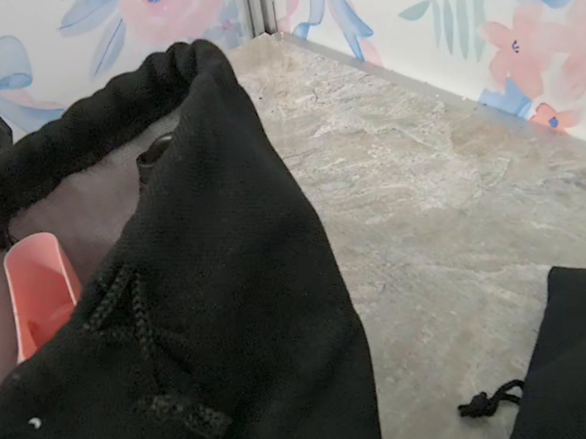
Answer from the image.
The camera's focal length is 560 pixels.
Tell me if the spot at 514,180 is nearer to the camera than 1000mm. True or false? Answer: True.
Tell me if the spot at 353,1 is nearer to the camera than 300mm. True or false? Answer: False.
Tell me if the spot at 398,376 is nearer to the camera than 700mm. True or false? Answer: True.
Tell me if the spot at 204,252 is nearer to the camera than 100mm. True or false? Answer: False.
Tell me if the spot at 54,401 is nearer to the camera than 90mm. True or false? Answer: False.
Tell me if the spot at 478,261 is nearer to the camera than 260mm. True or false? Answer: False.
